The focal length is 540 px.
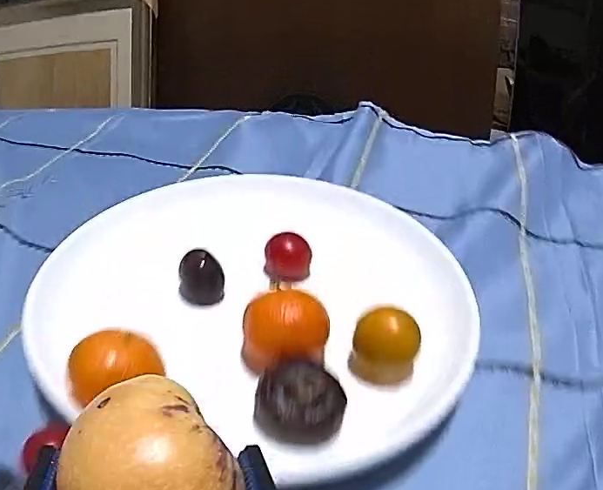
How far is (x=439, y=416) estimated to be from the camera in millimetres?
228

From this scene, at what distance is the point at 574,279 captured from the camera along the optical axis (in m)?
0.38

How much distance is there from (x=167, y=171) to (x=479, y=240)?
28.4cm

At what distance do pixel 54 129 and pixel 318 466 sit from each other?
1.790ft

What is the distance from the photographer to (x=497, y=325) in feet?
1.09

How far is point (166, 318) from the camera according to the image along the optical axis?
31.4 cm

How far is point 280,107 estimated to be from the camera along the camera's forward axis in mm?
1307

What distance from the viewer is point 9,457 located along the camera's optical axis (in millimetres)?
223

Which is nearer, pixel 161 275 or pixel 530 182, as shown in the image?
pixel 161 275

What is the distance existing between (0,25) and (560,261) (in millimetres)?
1521

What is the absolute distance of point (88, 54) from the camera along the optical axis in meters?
1.27

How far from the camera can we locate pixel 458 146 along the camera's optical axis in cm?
54.7

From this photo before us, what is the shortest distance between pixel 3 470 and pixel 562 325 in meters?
0.35

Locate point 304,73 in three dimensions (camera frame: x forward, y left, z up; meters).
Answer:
(1.254, -0.023, 0.411)

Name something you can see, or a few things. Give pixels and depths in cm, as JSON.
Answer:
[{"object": "pale yellow round fruit", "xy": [150, 473], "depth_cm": 8.7}, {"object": "white plate", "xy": [411, 272], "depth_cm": 34.4}]

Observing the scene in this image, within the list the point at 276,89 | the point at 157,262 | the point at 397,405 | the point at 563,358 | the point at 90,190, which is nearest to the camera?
the point at 397,405

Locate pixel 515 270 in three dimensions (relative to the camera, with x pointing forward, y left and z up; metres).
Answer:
(0.383, -0.163, -0.013)

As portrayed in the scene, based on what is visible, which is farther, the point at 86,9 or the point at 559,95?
the point at 86,9
